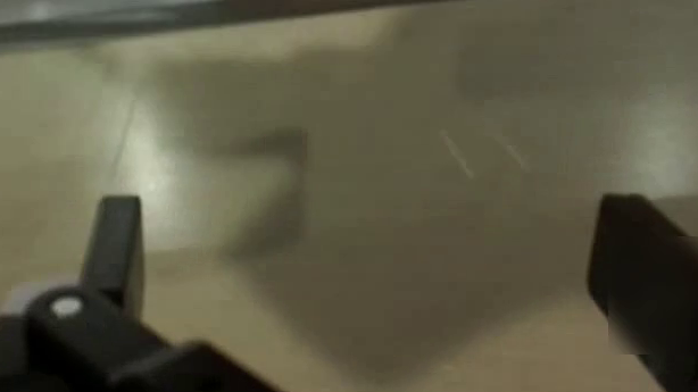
Input: How far is pixel [667, 47] from where the picture was taken? Roughly is fine. Say it as you would aloud.
Output: Two hundred fifty-nine millimetres.
Input: Please report the distance between the lens and pixel [628, 139]. Roughly is fine. Say it as you would aloud.
Output: Two hundred seventy-one millimetres.
Input: How far off is pixel [430, 74] from whoever took this picture? Roughly is fine. Say it as you would aloud.
Output: Two hundred fifty-two millimetres.
Input: Depth check: is pixel [305, 326] in front of pixel [446, 15] from the camera's point of view? Return a boolean.
Output: False
Input: How far is pixel [491, 151] from me, looking through this camera? Roughly is fine. Say it as you would aloud.
Output: Two hundred sixty-six millimetres.
Input: What's the depth of pixel [446, 234] in this frame? Roughly is fine. Say it as you would aloud.
Output: Two hundred seventy-seven millimetres.
Input: distance from pixel [667, 47] to pixel [491, 151]? Roughly is fine. Say it as you would aloud.
Output: Fifty-eight millimetres.
